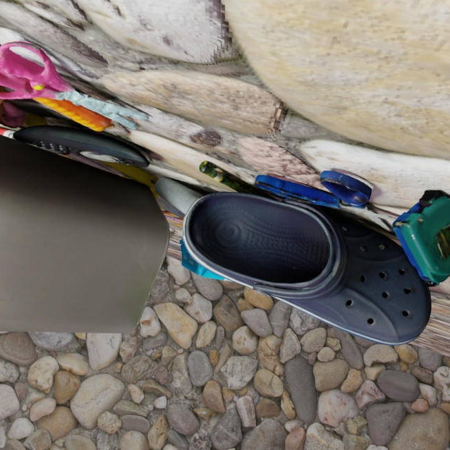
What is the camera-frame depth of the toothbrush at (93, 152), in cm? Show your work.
Edges: (20, 128), (155, 177)
Actual size parallel to the image plane ≈ 16.4 cm
Apparent size = √((155 − 20)² + (177 − 128)²) = 144 px
Focal length ≈ 650 px
Depth = focal length × actual size / apparent size = 650 × 16.4 / 144 = 74.0 cm
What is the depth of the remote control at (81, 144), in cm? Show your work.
Edges: (13, 133), (147, 157)
Actual size parallel to the image plane ≈ 13.7 cm
Apparent size = √((147 − 13)² + (157 − 133)²) = 136 px
Depth = focal length × actual size / apparent size = 650 × 13.7 / 136 = 65.5 cm
